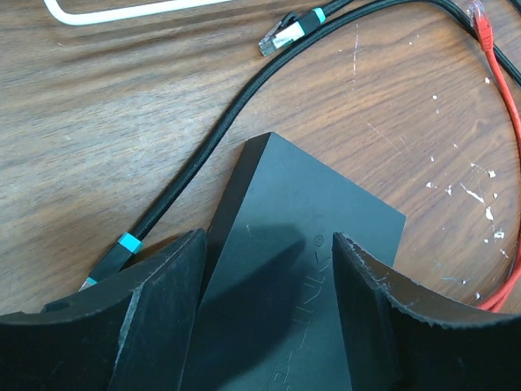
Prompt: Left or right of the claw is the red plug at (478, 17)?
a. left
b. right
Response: b.

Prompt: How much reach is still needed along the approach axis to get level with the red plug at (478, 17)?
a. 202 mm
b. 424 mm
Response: a.

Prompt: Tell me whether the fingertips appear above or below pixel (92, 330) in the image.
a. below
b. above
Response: b.

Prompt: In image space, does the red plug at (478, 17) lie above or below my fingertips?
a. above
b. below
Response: a.

